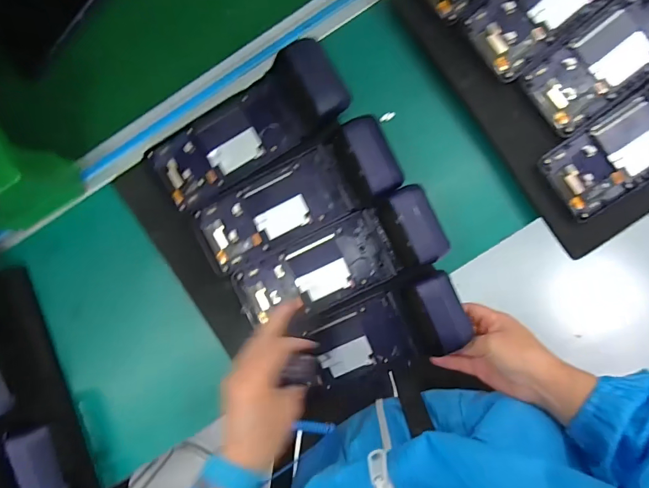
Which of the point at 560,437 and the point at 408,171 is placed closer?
the point at 560,437

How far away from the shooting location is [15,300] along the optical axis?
1.559ft

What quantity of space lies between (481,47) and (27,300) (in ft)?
1.881

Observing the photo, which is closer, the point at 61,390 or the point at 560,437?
the point at 560,437

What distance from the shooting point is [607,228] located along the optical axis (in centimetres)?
41.6

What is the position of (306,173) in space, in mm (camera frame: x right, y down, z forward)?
(-19, -76, 445)

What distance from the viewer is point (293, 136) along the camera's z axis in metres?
0.440

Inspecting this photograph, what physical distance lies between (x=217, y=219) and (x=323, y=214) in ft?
0.386

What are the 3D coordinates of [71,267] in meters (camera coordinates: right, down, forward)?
(-0.287, 0.026, 0.472)

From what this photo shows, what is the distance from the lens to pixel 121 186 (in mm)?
466

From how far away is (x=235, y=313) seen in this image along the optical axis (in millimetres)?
457

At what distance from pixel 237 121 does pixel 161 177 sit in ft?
0.342

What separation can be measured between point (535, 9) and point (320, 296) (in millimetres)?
368

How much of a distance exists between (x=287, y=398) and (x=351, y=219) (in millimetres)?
192

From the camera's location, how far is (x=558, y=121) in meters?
0.414

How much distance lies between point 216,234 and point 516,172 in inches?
12.97

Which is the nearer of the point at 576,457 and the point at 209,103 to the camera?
the point at 576,457

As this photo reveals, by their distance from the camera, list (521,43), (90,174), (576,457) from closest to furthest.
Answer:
(576,457)
(521,43)
(90,174)

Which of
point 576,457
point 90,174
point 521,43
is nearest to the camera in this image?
point 576,457

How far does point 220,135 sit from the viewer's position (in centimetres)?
45.5

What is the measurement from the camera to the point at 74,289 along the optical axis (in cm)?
47.8

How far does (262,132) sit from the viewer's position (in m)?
0.449

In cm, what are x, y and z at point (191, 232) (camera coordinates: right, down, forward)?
(-14.6, -1.3, 45.5)
